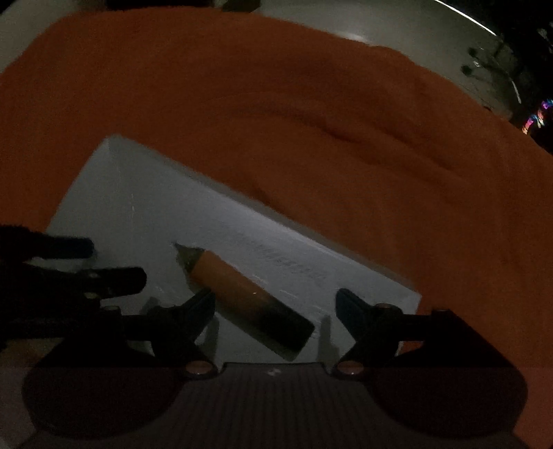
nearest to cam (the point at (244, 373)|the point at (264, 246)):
the point at (244, 373)
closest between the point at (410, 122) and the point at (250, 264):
the point at (250, 264)
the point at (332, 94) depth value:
283 millimetres
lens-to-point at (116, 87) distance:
306 millimetres
